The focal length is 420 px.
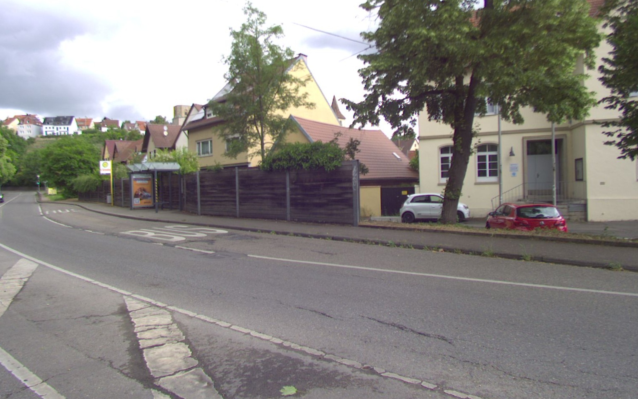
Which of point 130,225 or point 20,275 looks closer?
point 20,275

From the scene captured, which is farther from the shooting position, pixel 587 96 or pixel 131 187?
pixel 131 187

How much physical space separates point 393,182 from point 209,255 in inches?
937

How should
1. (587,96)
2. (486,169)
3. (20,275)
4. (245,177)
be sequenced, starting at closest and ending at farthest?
(20,275) → (587,96) → (245,177) → (486,169)

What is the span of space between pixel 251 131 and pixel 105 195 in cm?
2298

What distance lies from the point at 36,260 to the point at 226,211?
30.7ft

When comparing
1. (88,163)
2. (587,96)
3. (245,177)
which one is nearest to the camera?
(587,96)

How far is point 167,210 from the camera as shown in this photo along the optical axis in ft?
82.3

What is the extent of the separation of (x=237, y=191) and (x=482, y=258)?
434 inches

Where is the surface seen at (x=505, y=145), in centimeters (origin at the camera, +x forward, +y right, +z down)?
(2402, 1028, -293)

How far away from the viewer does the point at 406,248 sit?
9988 millimetres

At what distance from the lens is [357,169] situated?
13358 mm

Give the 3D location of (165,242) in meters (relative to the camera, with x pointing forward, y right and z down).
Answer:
(11.99, -4.53, 1.24)

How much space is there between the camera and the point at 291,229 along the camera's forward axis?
13.4 metres

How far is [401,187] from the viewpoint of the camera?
103 ft

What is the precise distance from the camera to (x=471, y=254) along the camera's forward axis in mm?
9116

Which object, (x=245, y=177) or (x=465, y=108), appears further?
(x=245, y=177)

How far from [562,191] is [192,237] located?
20.4 meters

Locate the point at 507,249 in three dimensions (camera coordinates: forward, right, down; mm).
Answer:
(8888, 3798, 983)

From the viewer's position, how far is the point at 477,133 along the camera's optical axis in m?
13.6

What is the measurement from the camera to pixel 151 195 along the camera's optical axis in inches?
1018

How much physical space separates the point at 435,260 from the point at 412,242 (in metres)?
1.63

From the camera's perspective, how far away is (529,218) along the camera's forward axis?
45.8ft
